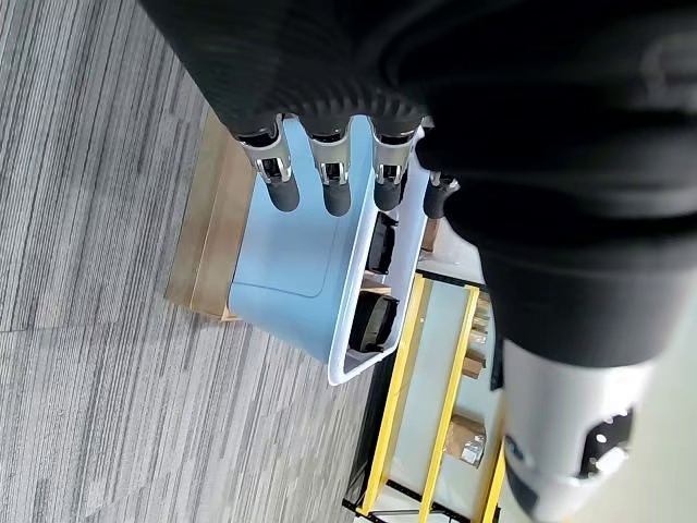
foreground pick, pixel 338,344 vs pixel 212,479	pixel 338,344
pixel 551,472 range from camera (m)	0.067
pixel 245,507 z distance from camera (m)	0.949
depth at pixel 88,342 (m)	0.486
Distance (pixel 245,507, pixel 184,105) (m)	1.006
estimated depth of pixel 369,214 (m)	0.451
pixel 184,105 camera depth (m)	0.521
